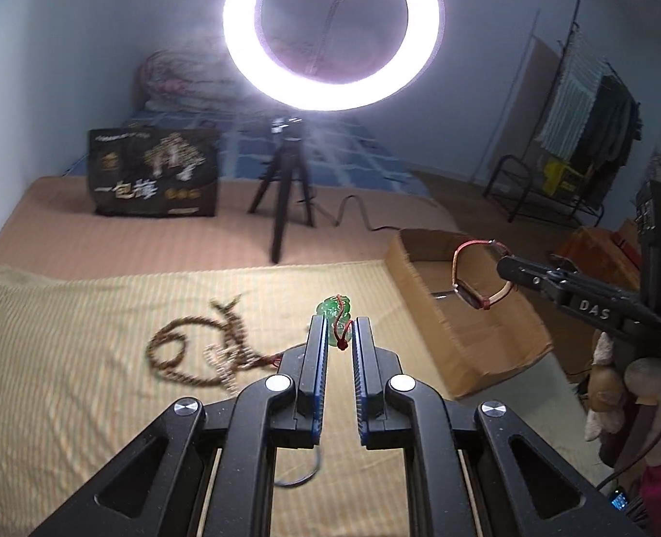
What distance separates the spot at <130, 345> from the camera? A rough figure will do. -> 27 cm.
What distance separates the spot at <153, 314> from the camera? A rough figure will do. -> 31 cm.
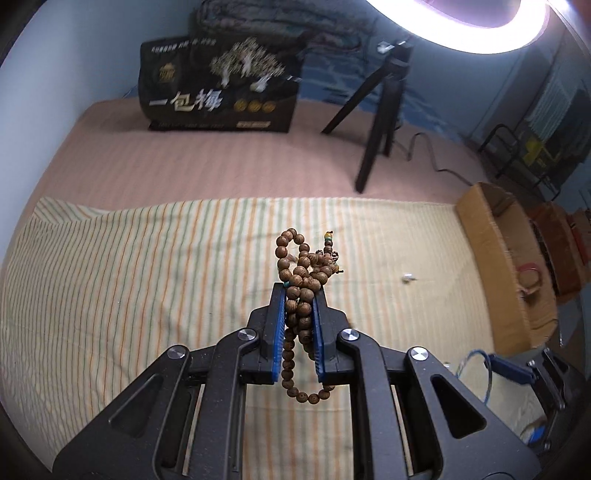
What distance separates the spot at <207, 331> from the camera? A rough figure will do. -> 16 cm.
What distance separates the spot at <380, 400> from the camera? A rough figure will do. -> 5 cm.
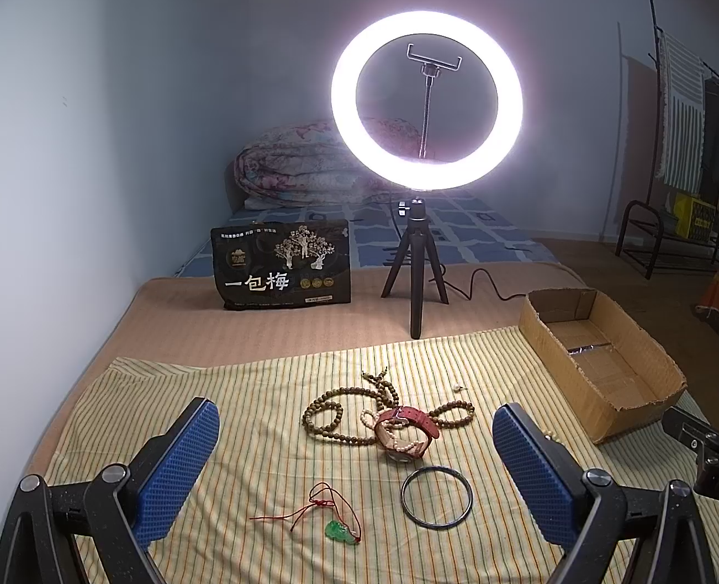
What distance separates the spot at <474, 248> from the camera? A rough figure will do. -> 87 cm.
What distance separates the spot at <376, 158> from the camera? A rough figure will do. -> 45 cm.
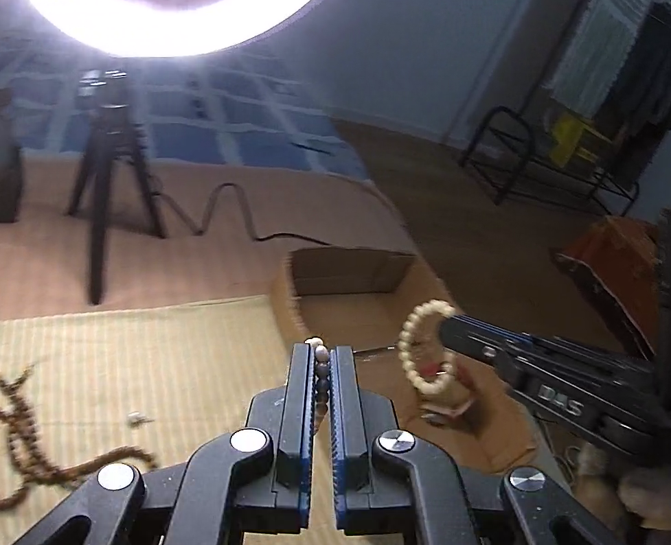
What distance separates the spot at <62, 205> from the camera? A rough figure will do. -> 41 cm.
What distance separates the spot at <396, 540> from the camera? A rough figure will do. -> 29 cm.
